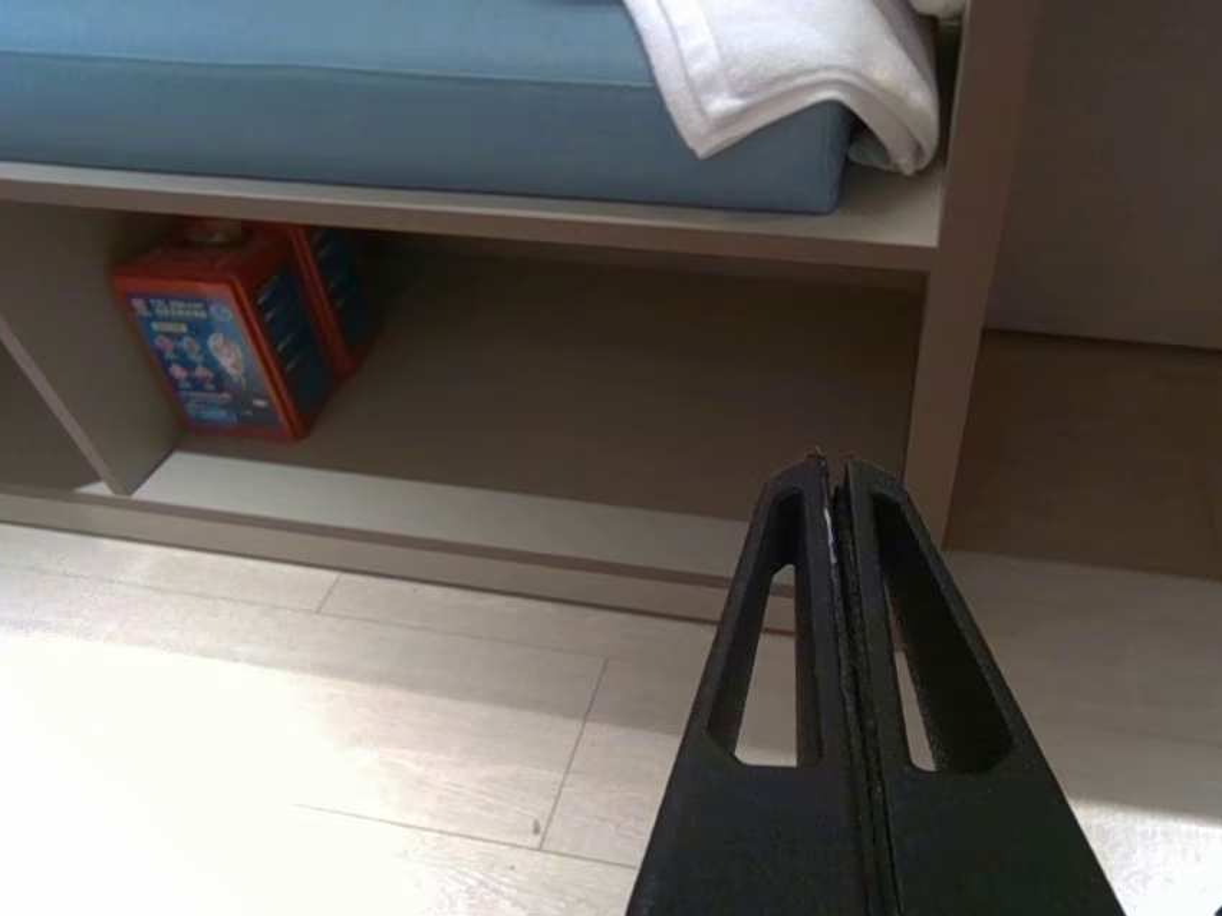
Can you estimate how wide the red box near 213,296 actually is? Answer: 16.1cm
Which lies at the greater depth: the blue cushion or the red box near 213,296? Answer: The red box
